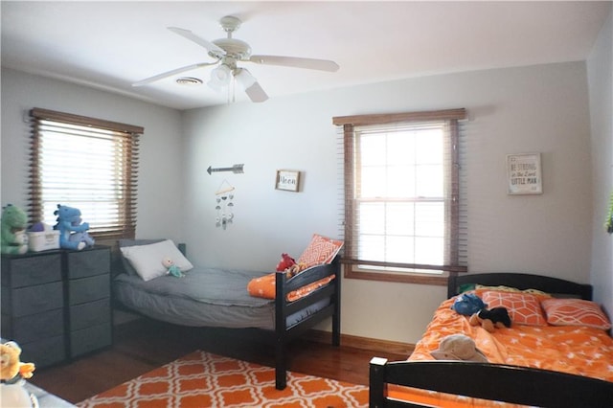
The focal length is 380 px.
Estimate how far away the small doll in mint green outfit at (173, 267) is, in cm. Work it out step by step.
Endpoints: (163, 259), (183, 276)
Actual size ≈ 25.9 cm
Size in pixels = √((183 - 163)² + (276 - 259)²) = 26 px
Distance from the camera = focal length · actual size / size in pixels = 380 · 25.9 / 26 = 378.5 cm
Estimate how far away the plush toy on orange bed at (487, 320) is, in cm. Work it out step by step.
Endpoints: (470, 324), (509, 315)
Actual size ≈ 25.2 cm
Size in pixels = √((509 - 470)² + (324 - 315)²) = 40 px
Distance from the camera = focal length · actual size / size in pixels = 380 · 25.2 / 40 = 239.4 cm
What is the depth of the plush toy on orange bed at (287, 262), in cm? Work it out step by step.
Endpoints: (277, 263), (296, 263)
Actual size ≈ 15.5 cm
Size in pixels = 296 - 277 = 19 px
Distance from the camera = focal length · actual size / size in pixels = 380 · 15.5 / 19 = 310.0 cm
